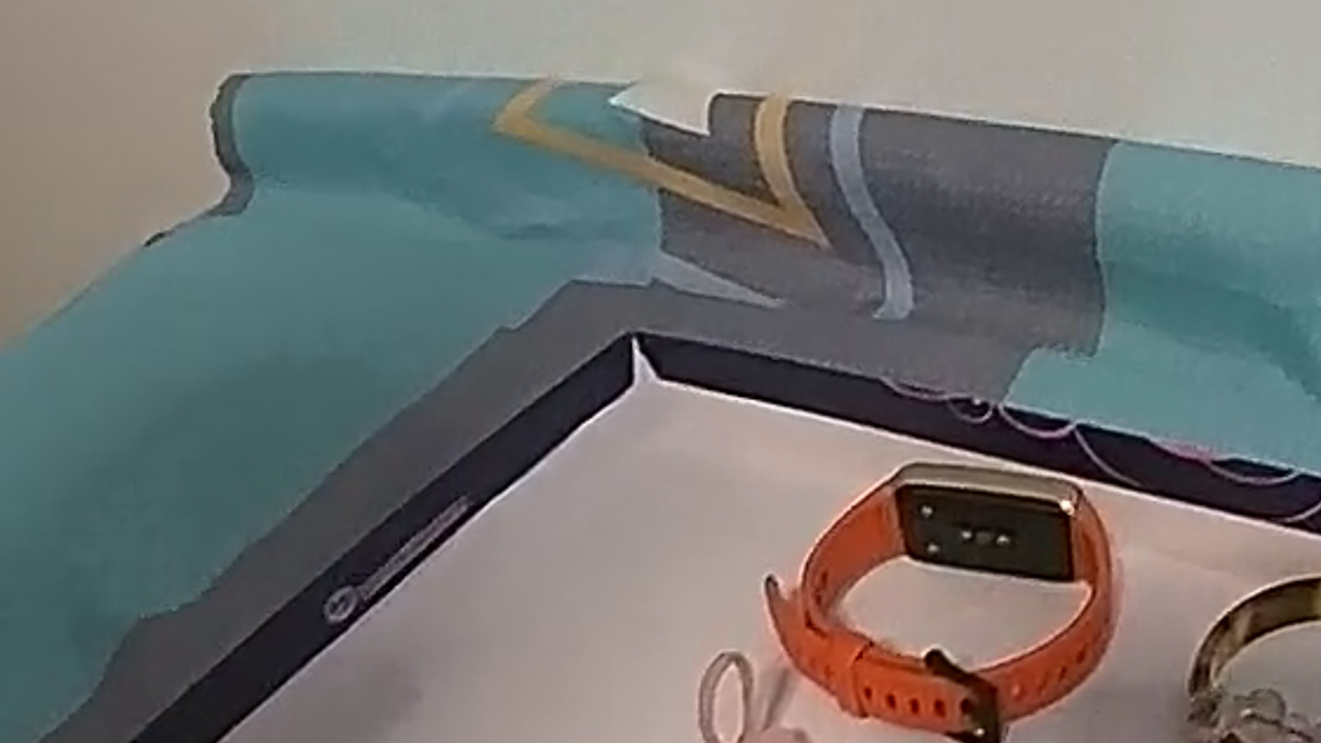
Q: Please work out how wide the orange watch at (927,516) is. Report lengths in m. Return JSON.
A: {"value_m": 0.068}
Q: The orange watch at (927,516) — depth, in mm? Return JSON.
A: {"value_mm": 318}
